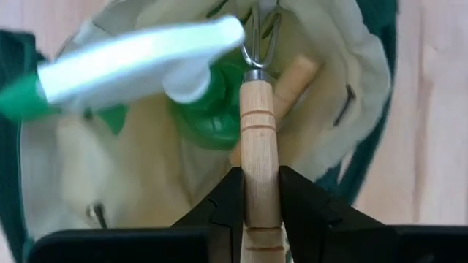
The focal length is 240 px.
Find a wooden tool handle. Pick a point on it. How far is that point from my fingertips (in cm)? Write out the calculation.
Where the fingertips would meet: pixel (258, 175), depth ≈ 11.0 cm
Wooden tool handle: pixel (264, 250), depth ≈ 9.0 cm
Forward = object depth - fingertip depth = 9.0 - 11.0 = -2.0 cm
Right of the fingertips ≈ 0.1 cm
Down from the fingertips ≈ 2.5 cm
Distance = √(forward² + right² + down²) = √((-2.0)² + 0.1² + 2.5²) = 3.2 cm
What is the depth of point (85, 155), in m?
0.137
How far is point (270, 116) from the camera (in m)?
0.109
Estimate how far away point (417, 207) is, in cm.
23.4
